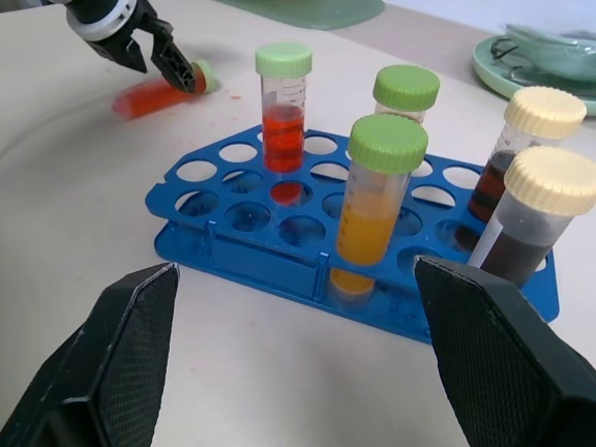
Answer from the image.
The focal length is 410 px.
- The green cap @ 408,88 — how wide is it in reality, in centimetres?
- around 3.3 cm
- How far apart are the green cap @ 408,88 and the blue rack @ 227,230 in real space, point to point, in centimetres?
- around 12.4 cm
